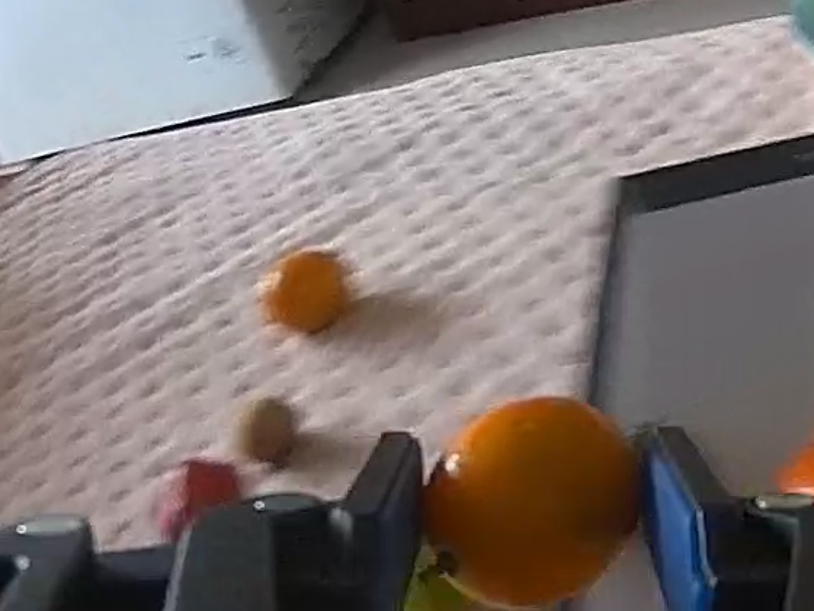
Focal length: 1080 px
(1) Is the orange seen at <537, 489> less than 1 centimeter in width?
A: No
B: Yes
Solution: A
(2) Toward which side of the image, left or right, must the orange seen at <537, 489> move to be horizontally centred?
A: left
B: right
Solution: A
